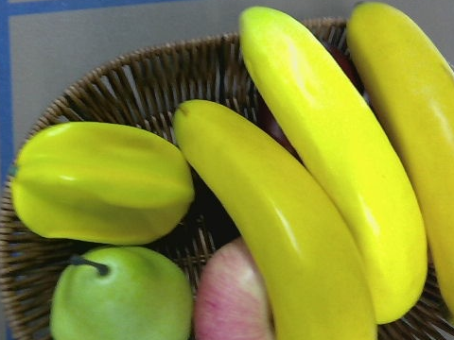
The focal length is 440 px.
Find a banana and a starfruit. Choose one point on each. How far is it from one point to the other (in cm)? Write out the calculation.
Banana: pixel (296, 235), depth ≈ 16.6 cm
Starfruit: pixel (107, 183), depth ≈ 20.4 cm
Offset across the image ≈ 7.9 cm
Depth offset = 20.4 - 16.6 = 3.8 cm
Total distance = √(offset across the image² + depth offset²) = √(7.9² + 3.8²) = 8.8 cm
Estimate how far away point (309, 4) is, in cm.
31.8
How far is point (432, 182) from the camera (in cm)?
17.9
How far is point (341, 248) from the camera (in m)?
0.17
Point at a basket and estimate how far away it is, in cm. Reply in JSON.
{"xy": [136, 90], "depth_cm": 25.3}
